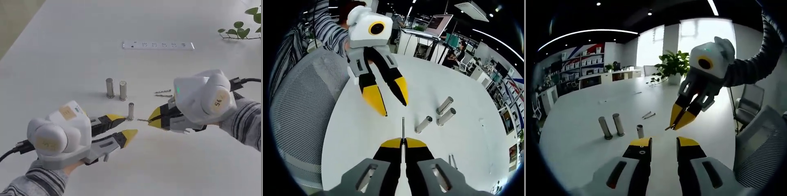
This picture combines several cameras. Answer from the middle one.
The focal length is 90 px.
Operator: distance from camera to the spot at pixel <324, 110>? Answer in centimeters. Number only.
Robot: 18.2
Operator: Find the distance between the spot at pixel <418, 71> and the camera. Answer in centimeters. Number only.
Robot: 39.1
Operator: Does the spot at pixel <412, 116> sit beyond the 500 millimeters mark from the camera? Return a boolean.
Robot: False
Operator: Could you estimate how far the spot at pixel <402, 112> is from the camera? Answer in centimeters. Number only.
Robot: 22.7
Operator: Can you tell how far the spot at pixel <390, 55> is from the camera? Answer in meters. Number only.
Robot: 0.154
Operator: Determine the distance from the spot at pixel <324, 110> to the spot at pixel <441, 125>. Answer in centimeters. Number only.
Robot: 34.4
